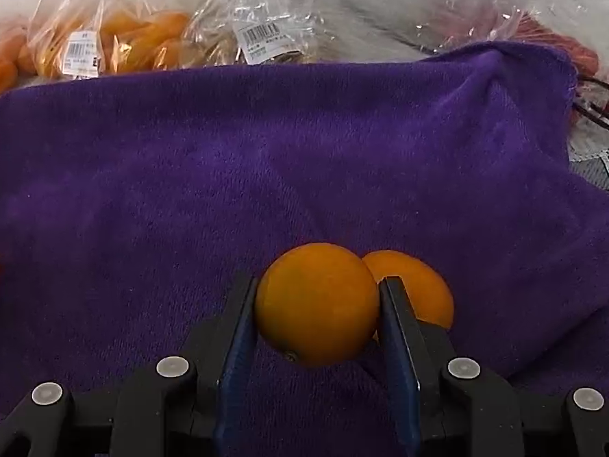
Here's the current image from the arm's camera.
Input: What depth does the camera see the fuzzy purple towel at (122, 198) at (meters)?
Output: Somewhere near 0.202 meters.
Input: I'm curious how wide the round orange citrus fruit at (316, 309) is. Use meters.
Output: Looks like 0.031 meters.
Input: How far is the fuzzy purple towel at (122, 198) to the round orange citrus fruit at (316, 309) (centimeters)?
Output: My estimate is 14.7 centimeters.
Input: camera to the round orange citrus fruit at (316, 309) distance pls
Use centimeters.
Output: Close to 9.8 centimeters.
